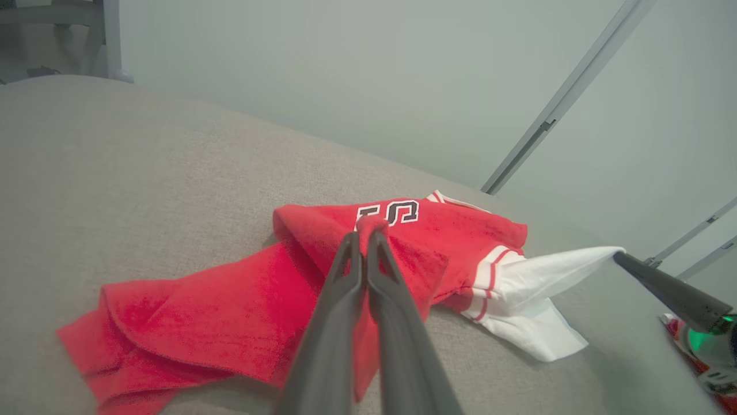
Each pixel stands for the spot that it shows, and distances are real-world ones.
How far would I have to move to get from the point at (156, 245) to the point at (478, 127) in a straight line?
70.1 centimetres.
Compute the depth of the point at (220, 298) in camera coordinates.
15.6 centimetres.
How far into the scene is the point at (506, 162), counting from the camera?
77.6 centimetres.
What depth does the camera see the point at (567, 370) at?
24.4 centimetres.
